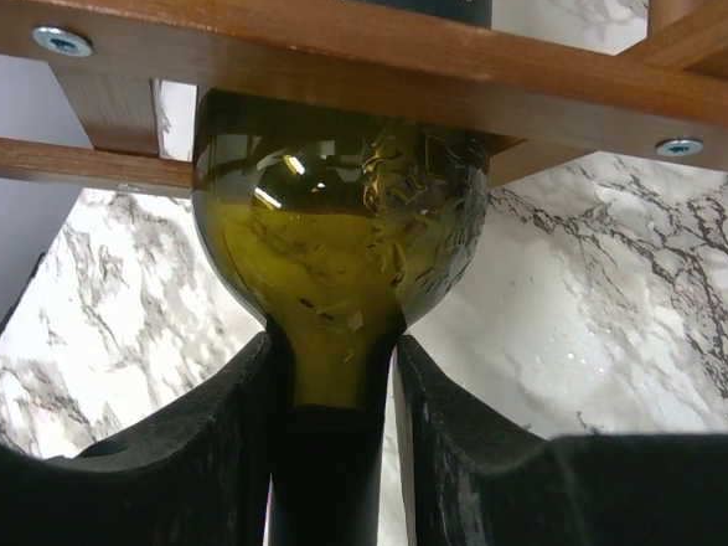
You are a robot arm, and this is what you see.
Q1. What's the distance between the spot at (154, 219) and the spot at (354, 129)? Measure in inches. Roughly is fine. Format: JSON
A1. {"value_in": 9}

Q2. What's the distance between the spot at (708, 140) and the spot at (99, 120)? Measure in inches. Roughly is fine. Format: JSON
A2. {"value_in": 5}

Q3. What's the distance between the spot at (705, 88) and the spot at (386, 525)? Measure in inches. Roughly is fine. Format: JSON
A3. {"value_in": 7}

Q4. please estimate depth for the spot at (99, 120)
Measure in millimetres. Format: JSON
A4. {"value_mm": 140}

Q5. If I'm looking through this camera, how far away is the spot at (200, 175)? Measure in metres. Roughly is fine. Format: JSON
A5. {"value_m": 0.12}

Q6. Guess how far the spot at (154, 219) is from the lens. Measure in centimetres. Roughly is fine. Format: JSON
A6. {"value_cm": 29}

